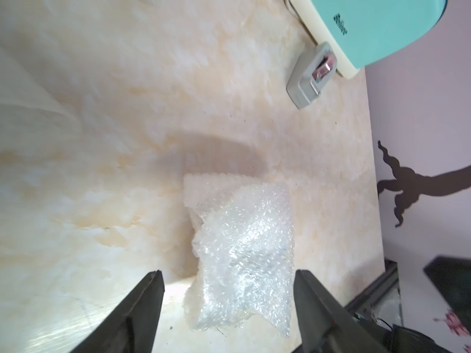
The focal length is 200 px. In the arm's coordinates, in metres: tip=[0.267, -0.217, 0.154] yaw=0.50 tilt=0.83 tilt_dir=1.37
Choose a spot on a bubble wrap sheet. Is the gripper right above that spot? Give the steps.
Bubble wrap sheet: pixel (239, 207)
Going straight down, the gripper lands at: (147, 240)
Error right in the image ≈ 0.063 m
Error up in the image ≈ 0.033 m
Image right, in the arm's axes = (cos(yaw), sin(yaw)) = (cos(0.50), sin(0.50)) = (0.878, 0.479)
Image up, in the arm's axes = (-sin(yaw), cos(yaw)) = (-0.479, 0.878)
Move = error right × image right + error up × image up = 0.063 × (0.878, 0.479) + 0.033 × (-0.479, 0.878) = (0.040, 0.059) m
New position = tip + move = (0.267, -0.217) + (0.040, 0.059) = (0.307, -0.158) m
Distance to move = √(0.040² + 0.059²) = 0.071 m
Lined up (within 0.02 m)? 0.071 ≥ 0.02, so no
